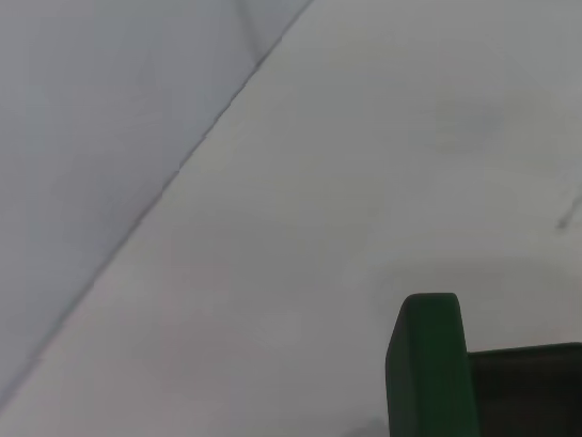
1. Is the wall located at 85,109 out past 10 cm from the camera? Return a boolean.
true
2. Is the spot at pixel 147,416 out past 70 cm from the camera? Return a boolean.
false
3. Is the spot at pixel 190,134 out past 30 cm from the camera? Return a boolean.
true
